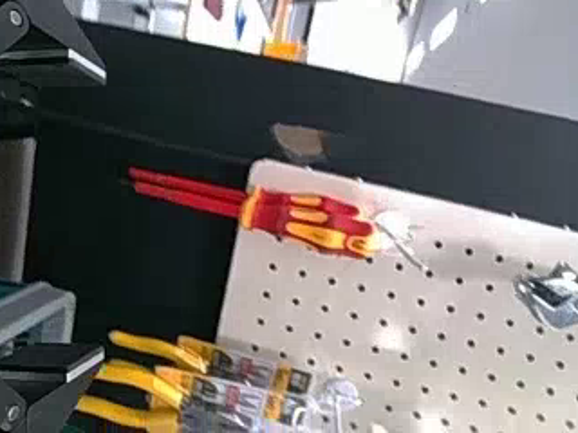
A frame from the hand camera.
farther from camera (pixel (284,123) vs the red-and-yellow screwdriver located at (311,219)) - pixel (284,123)
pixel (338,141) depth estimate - 40 centimeters
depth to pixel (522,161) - 39 centimeters
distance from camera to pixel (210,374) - 37 centimeters
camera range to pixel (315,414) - 39 centimeters
